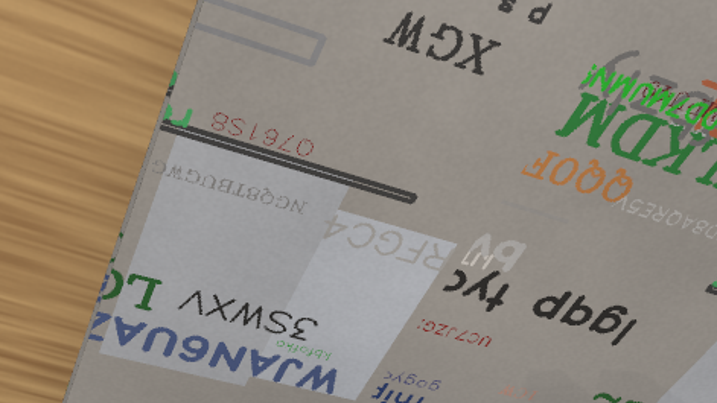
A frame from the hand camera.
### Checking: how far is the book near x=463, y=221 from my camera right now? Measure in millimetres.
Approximately 142 millimetres.

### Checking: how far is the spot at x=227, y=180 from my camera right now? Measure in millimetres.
Approximately 134 millimetres.

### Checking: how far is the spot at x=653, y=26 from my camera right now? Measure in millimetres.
Approximately 123 millimetres.

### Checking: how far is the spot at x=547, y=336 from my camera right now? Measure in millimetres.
Approximately 160 millimetres.

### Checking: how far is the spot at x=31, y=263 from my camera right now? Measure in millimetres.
Approximately 155 millimetres.

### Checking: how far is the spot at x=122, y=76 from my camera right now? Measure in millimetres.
Approximately 133 millimetres.

